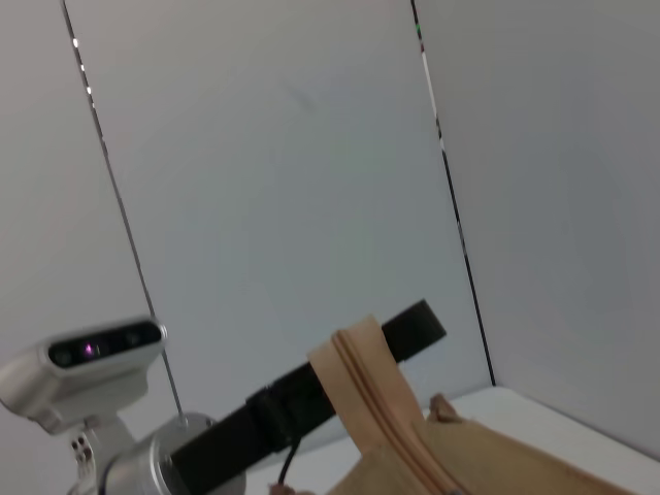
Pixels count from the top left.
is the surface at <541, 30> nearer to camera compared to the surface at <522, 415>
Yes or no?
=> Yes.
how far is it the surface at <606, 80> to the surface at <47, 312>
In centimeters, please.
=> 61.8
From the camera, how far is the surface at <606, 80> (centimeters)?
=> 57.7
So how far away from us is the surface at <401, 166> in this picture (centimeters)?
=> 80.6
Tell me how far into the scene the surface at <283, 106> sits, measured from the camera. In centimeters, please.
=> 75.4
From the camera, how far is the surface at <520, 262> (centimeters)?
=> 74.7
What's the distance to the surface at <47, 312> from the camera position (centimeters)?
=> 69.2
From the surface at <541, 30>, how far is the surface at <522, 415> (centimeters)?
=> 44.4
